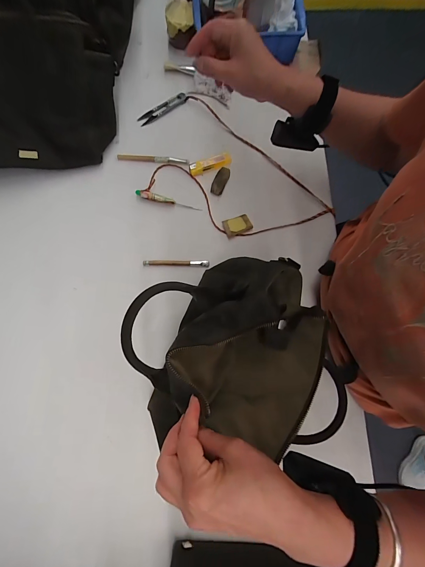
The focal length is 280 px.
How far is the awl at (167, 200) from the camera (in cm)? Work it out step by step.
Edge pixels: (136, 190), (199, 210)
Actual size parallel to the image plane: about 11.7 cm
Size in the image = sqrt((199 - 136)^2 + (210 - 190)^2) = 66 px
Depth = focal length * actual size / size in the image = 280 * 11.7 / 66 = 49.6 cm
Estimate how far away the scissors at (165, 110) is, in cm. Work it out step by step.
Edge pixels: (138, 121), (185, 94)
Actual size parallel to the image plane: about 10.5 cm
Size in the image = sqrt((185 - 138)^2 + (121 - 94)^2) = 54 px
Depth = focal length * actual size / size in the image = 280 * 10.5 / 54 = 54.4 cm
